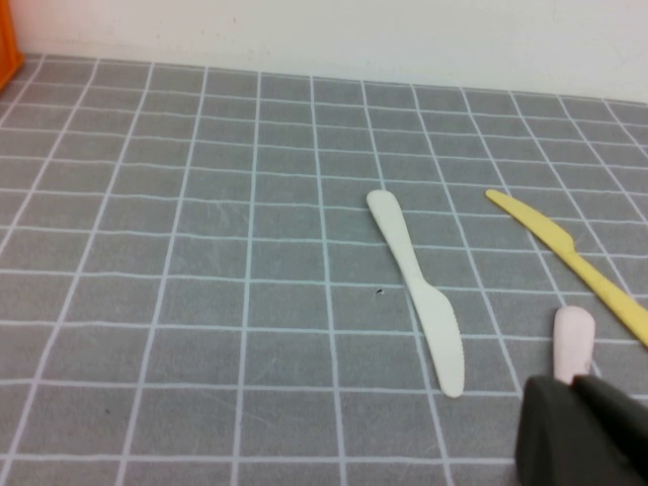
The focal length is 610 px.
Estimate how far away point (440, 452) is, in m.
0.301
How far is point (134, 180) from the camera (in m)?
0.441
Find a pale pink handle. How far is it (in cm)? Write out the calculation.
Location: (572, 339)
Opposite edges: (553, 345), (593, 345)
Size in pixels = 593 − 553 = 40 px
Actual size ≈ 2.3 cm
Depth = focal length × actual size / size in pixels = 610 × 2.3 / 40 = 35.1 cm
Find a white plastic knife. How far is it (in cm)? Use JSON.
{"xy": [420, 289], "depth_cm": 38.4}
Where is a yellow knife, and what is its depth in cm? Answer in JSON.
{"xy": [572, 261], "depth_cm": 42.4}
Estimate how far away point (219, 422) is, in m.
0.299
